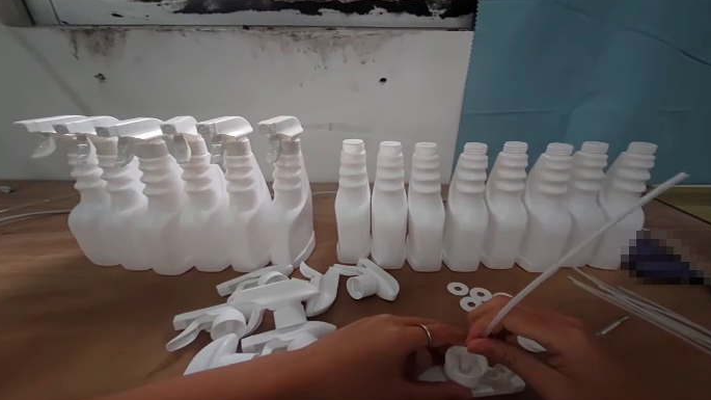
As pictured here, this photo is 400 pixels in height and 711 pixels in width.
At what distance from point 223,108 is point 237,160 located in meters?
0.39

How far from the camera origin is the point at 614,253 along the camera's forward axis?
17.06 inches

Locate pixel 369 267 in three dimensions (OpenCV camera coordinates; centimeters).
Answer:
(1.8, 11.1, 43.3)

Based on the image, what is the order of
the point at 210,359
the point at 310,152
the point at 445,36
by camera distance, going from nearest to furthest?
the point at 210,359 → the point at 445,36 → the point at 310,152

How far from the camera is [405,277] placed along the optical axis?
44.2 cm

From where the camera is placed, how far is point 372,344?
0.843ft

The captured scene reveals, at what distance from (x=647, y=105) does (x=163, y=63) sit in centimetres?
96.6

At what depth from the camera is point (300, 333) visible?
0.33 metres

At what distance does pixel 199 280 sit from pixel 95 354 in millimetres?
134

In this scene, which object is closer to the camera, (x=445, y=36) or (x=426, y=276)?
(x=426, y=276)

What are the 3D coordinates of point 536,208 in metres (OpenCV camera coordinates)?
(0.228, 0.013, 0.410)

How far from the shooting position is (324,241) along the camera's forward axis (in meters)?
0.53

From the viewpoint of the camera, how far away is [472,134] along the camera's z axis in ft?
2.22

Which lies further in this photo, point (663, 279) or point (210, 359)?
point (663, 279)

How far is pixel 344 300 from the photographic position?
15.68 inches

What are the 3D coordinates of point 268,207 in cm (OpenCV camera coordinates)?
(-10.9, 1.1, 42.4)

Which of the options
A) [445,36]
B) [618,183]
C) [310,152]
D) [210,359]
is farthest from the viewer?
[310,152]

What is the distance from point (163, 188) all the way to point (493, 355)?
40.5 cm

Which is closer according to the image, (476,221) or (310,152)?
(476,221)

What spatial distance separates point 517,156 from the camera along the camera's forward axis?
385 mm

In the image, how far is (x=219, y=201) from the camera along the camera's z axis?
42.1cm

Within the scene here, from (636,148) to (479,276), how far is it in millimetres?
284

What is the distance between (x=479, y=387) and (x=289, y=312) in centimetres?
18.8
